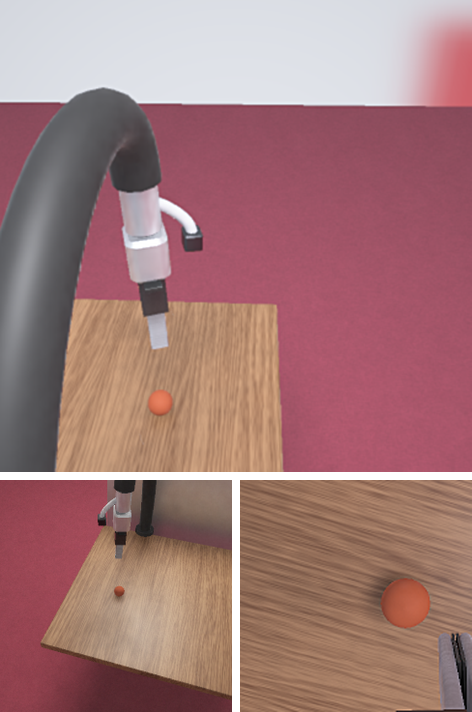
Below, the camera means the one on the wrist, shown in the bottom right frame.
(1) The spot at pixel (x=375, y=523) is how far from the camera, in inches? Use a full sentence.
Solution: In camera coordinates, the spot at pixel (x=375, y=523) has a depth of 12 inches.
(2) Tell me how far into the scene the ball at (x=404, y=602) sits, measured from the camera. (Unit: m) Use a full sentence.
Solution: From where the picture was taken, the ball at (x=404, y=602) is about 0.27 meters away.
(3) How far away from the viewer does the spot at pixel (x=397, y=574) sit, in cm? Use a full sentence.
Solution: The camera sees the spot at pixel (x=397, y=574) at a depth of 31 centimeters.
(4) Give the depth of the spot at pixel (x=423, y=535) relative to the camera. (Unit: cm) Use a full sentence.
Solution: The depth of the spot at pixel (x=423, y=535) is 30 centimeters.
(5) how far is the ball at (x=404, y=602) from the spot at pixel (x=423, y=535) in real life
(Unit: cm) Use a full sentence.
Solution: The Euclidean distance from the spot at pixel (x=423, y=535) to the ball at (x=404, y=602) measures 7 centimeters.
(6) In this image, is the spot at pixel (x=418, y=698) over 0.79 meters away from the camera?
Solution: No.
